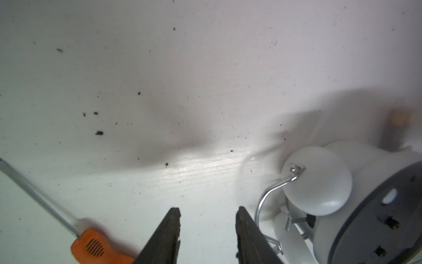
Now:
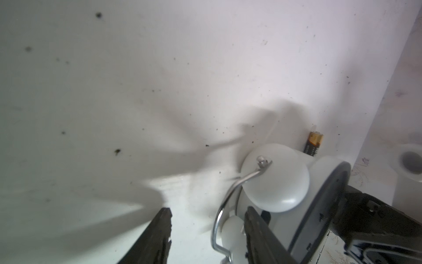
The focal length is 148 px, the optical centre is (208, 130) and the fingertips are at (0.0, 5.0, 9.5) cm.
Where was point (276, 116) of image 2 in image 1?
[322, 113]
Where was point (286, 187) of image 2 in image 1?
[324, 192]
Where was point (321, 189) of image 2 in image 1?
[373, 193]
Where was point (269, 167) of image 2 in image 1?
[303, 173]
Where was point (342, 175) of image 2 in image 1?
[419, 173]
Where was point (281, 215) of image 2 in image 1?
[323, 217]
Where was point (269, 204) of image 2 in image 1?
[309, 207]
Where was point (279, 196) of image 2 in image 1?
[318, 200]
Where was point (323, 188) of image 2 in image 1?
[377, 191]
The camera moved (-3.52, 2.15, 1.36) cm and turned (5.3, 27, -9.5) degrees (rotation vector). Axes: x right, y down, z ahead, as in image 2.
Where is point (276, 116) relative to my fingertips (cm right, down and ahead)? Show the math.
Same point in image 1: (322, 113)
Lens distortion: small
Without the rotation = (322, 113) rotated by (-5.3, -27, 9.5) degrees = (236, 139)
Parallax in x = 236 − 276 = -40 px
Pixels from centre = 236 − 208 = 28 px
Depth = (focal length × move right − pixels from centre × move ahead) / parallax = (148 × (-3.52) − 28 × 1.36) / (-40) = (-520.96 − 38.08) / (-40) = -559.04 / (-40) = 14.0 cm
Right of the camera = (x − centre x) × depth / focal length = (276 − 208) × 14.0 / 148 = 6.4 cm
Down from the camera = (y − centre y) × depth / focal length = (116 − 130) × 14.0 / 148 = -1.3 cm
From the fingertips = (right, down, depth) − fingertips = (6.4, -1.3, 14.0) − (0.0, 5.0, 9.5) = (6.4, -6.3, 4.5) cm
Would closing now pinch that exact spot? no
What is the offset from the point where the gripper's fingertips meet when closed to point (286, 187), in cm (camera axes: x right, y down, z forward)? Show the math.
Same point in image 1: (324, 192)
Lens distortion: small
Without the rotation = (324, 192) rotated by (-5.3, -27, 9.5) degrees = (230, 206)
Parallax in x = 230 − 286 = -56 px
Pixels from centre = 230 − 208 = 22 px
Depth = (focal length × move right − pixels from centre × move ahead) / parallax = (148 × (-3.52) − 22 × 1.36) / (-56) = (-520.96 − 29.92) / (-56) = -550.88 / (-56) = 9.8 cm
Right of the camera ≈ 5.2 cm
Down from the camera ≈ 3.6 cm
From the fingertips = (right, down, depth) − fingertips = (5.2, 3.6, 9.8) − (0.0, 5.0, 9.5) = (5.2, -1.4, 0.3) cm
Would closing now pinch that exact spot? no
